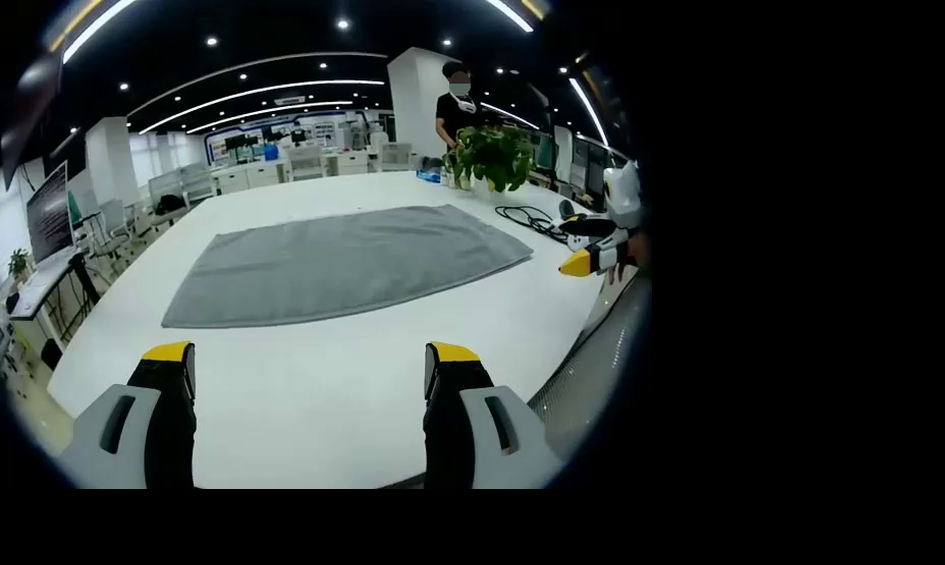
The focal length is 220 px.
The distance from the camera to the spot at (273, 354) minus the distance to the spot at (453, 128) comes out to -1.057 m.
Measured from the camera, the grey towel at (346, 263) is 0.373 m away.
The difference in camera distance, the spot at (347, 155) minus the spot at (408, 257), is 2.277 m.
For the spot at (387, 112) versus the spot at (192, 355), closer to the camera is the spot at (192, 355).
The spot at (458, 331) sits 0.208 m from the camera.
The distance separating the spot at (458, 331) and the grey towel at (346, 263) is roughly 0.218 m.
